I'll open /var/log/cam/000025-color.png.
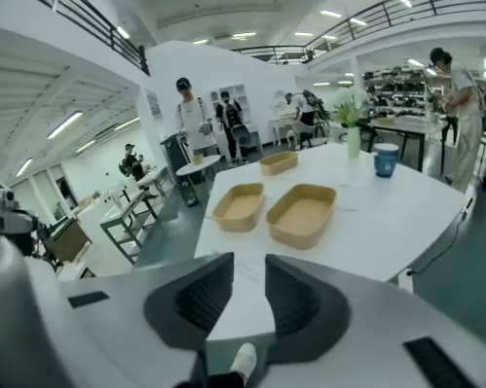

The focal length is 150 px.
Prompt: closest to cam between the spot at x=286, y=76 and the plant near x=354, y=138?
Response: the plant near x=354, y=138

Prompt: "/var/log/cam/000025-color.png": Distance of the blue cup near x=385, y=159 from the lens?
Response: about 0.30 metres

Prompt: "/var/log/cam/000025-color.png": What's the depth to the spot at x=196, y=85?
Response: about 3.01 metres

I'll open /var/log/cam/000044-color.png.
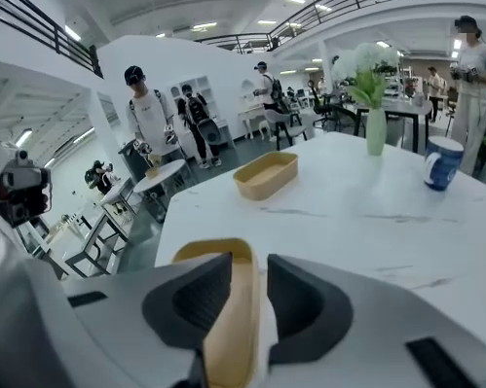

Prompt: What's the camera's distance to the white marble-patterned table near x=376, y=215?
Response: about 0.19 metres

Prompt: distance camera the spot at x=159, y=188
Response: about 2.26 metres

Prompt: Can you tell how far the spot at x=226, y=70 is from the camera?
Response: about 3.00 metres

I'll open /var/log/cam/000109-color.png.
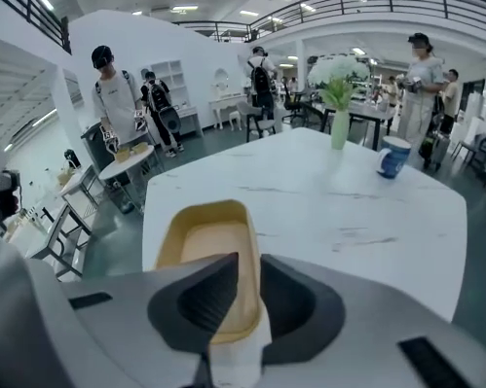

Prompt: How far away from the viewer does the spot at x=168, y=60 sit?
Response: about 2.27 metres

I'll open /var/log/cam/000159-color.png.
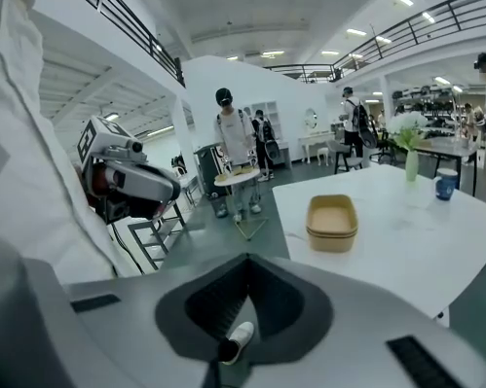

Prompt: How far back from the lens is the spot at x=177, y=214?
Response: about 2.16 metres

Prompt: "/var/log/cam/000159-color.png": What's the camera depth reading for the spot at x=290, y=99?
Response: about 3.48 metres

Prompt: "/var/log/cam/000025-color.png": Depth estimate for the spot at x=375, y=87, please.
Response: about 2.53 metres

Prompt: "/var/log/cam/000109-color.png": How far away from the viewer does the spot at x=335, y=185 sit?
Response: about 0.30 metres

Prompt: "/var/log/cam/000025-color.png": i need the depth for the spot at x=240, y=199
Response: about 0.45 metres

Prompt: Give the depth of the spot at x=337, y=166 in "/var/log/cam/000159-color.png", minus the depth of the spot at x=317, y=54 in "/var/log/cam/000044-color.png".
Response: -1.32 metres

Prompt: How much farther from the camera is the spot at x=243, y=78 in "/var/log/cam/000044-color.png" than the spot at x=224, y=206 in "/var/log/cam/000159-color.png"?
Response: 1.04 metres

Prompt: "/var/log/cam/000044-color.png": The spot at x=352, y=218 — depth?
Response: about 0.20 metres

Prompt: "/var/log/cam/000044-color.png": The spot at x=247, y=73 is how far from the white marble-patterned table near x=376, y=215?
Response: about 4.56 metres

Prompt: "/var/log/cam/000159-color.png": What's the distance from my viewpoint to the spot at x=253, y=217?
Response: about 1.99 metres

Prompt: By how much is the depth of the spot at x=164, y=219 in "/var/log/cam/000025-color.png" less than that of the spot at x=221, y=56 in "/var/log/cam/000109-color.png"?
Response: 0.90 metres

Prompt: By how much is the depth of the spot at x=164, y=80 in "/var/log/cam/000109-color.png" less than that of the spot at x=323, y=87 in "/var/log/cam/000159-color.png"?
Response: 1.28 metres

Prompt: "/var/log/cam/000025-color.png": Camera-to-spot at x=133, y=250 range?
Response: about 1.68 metres

